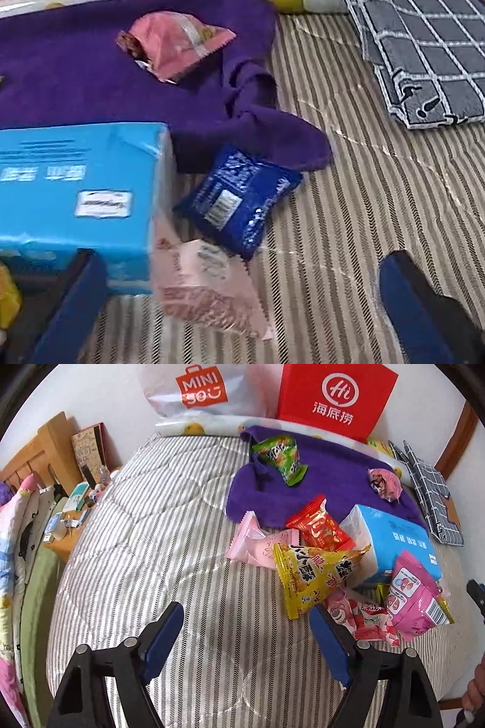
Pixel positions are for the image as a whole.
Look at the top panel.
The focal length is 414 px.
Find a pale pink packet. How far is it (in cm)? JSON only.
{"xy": [209, 283], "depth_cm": 17.9}
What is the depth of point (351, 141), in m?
0.300
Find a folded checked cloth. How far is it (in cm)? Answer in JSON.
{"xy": [444, 15], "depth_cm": 36.2}
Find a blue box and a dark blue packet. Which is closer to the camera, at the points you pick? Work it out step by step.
Blue box: pixel (49, 189), depth ~ 19.2 cm
Dark blue packet: pixel (237, 197), depth ~ 24.2 cm
Depths: 19.2 < 24.2
Answer: blue box
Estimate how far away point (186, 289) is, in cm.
17.4
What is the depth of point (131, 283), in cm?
19.9
